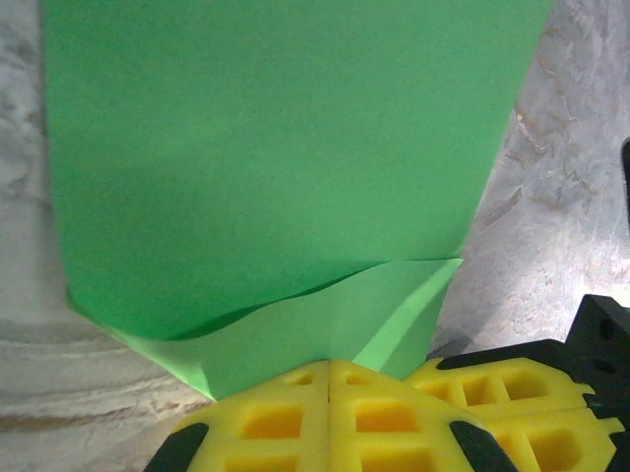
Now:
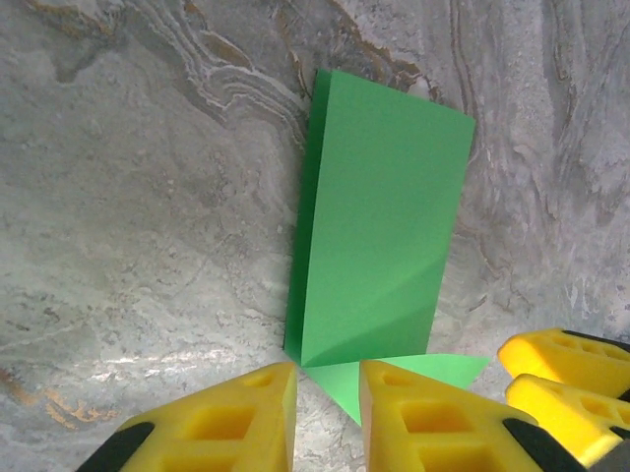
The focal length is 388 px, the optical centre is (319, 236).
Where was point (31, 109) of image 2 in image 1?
out of view
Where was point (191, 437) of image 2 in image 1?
on the gripper
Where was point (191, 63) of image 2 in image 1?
out of view
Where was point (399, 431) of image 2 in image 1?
on the gripper
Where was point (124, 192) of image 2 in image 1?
out of view
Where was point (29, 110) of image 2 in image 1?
out of view
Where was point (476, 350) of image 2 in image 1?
[503, 284]
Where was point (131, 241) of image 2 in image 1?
out of view
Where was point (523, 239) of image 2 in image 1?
[591, 73]
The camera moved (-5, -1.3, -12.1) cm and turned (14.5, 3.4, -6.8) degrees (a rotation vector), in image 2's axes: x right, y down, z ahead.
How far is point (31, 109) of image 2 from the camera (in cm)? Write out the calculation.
In image 1: out of view, so can't triangulate
Depth by eye ≈ 8.3 cm
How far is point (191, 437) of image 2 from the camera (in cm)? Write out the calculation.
In image 1: it moves with the camera, so can't triangulate
Depth by eye ≈ 6.4 cm
